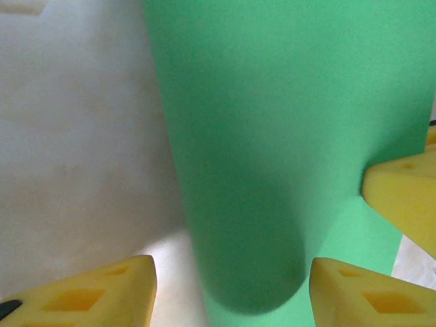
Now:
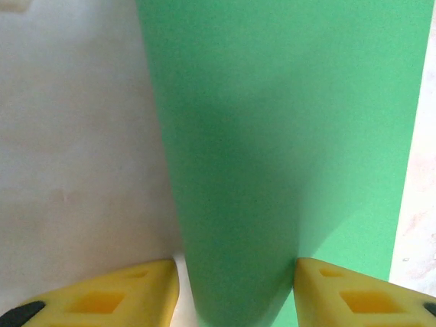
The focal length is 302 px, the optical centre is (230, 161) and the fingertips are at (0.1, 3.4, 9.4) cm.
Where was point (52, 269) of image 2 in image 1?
[54, 241]
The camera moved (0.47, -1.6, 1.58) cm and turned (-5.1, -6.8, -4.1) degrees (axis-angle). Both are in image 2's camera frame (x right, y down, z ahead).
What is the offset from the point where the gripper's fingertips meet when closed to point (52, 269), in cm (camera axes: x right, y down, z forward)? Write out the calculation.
In image 1: (54, 241)
Lens distortion: small
Corrected for the turn = (54, 241) rotated by (5.1, 6.8, 4.1) degrees = (98, 199)
Shift in y = 199 - 269 = -70 px
Pixels from centre = 199 - 161 = 38 px
Depth = (focal length * move down - pixels from centre * move ahead) / shift = (302 * (-1.6) - 38 * 1.58) / (-70) = (-483.2 - 60.04) / (-70) = -543.24 / (-70) = 7.8 cm
Right of the camera = (x - centre x) * depth / focal length = (52 - 230) * 7.8 / 302 = -4.6 cm
Down from the camera = (y - centre y) * depth / focal length = (269 - 161) * 7.8 / 302 = 2.8 cm
Offset = (right, down, depth) - fingertips = (-4.6, 2.8, 7.8) - (0.1, 3.4, 9.4) = (-4.7, -0.6, -1.6) cm
Between the fingers? maybe
